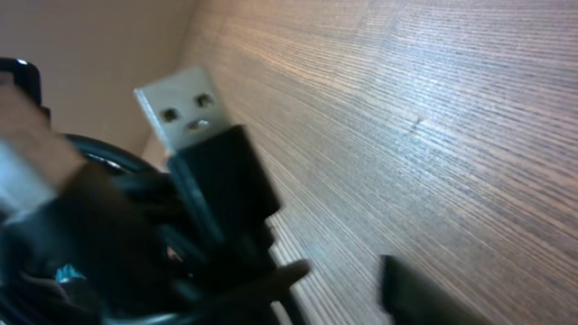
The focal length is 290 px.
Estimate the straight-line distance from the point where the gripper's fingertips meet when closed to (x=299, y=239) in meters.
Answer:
0.166

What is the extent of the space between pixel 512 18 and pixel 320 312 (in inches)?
8.98

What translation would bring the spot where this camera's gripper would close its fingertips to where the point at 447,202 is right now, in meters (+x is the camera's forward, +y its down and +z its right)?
(0.074, -0.011, 0.094)

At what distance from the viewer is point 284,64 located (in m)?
0.341

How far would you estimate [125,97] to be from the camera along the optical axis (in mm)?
750

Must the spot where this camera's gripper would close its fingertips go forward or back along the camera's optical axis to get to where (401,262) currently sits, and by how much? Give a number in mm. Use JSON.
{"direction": "forward", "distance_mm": 87}

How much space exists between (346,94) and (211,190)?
0.193 metres

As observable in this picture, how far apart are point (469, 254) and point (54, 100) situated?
2.791 ft

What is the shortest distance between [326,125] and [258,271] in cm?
19.2

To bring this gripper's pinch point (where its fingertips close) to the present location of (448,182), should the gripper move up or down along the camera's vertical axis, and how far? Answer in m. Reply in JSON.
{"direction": "up", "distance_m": 0.023}

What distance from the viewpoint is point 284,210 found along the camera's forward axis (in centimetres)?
28.2

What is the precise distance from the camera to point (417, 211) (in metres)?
0.181

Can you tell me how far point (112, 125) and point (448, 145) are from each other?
81.6 cm

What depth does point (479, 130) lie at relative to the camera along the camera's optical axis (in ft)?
0.538

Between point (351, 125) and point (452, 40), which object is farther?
point (351, 125)

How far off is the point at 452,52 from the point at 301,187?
0.156 metres

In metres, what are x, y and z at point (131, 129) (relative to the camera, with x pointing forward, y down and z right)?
(0.797, -0.088, -0.423)

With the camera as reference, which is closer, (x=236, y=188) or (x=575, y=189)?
(x=236, y=188)

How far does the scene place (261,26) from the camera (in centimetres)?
41.2

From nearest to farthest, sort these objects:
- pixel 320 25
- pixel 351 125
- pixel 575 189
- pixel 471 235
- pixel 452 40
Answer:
pixel 575 189 < pixel 471 235 < pixel 452 40 < pixel 351 125 < pixel 320 25

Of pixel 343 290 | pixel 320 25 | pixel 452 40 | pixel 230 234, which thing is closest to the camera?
pixel 230 234

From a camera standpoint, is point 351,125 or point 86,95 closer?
point 351,125

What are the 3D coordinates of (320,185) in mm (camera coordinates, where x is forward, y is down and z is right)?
(252, 20, 29)

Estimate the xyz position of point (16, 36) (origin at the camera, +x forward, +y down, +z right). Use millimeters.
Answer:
(605, -261, -561)

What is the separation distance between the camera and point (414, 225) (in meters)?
0.180

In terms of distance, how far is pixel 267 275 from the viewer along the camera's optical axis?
88mm

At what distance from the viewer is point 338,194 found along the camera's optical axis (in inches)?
9.21
